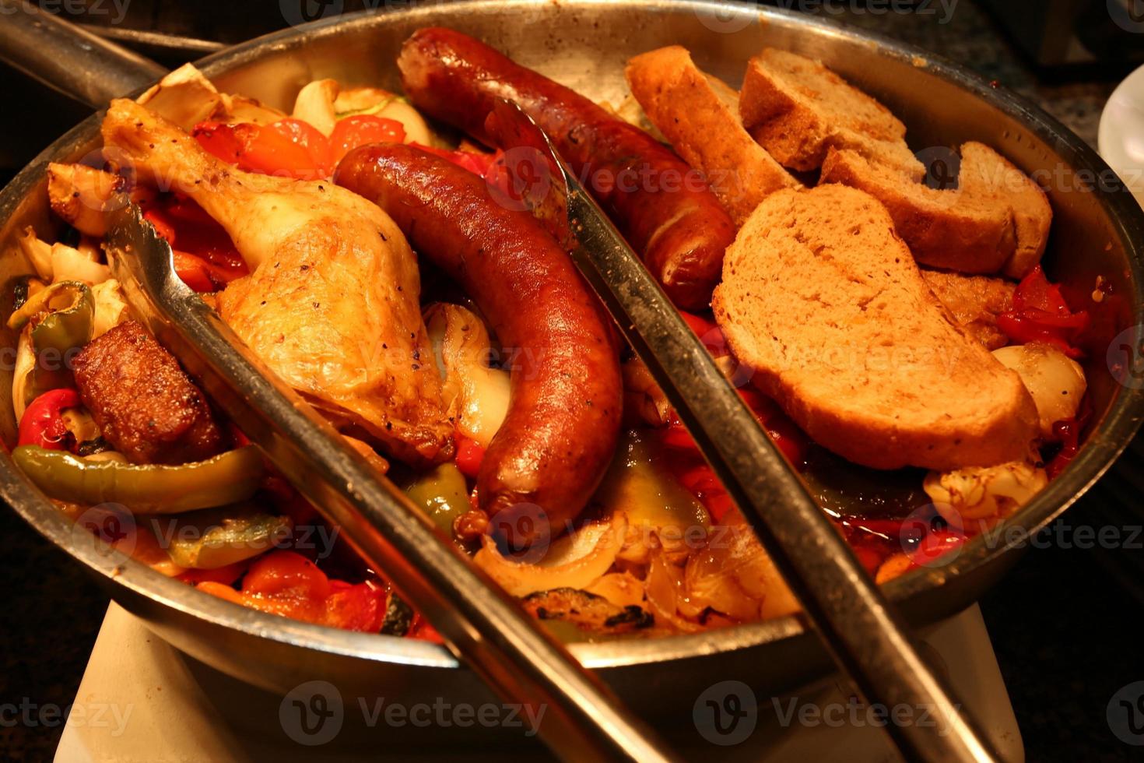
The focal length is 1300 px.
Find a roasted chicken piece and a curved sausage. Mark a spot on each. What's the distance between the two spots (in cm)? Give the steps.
Roasted chicken piece: at (309, 285), depth ~ 38.9 cm
Curved sausage: at (523, 323), depth ~ 40.0 cm
Offset across the image ~ 6.5 cm
Depth offset = 40.0 - 38.9 = 1.1 cm
Total distance = sqrt(offset across the image**2 + depth offset**2) = sqrt(6.5**2 + 1.1**2) = 6.6 cm
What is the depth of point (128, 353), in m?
0.38
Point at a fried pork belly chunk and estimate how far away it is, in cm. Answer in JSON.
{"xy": [145, 399], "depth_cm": 37.0}
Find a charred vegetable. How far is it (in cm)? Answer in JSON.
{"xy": [144, 479], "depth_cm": 36.0}
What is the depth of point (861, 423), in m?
0.38
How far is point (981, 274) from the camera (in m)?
0.46
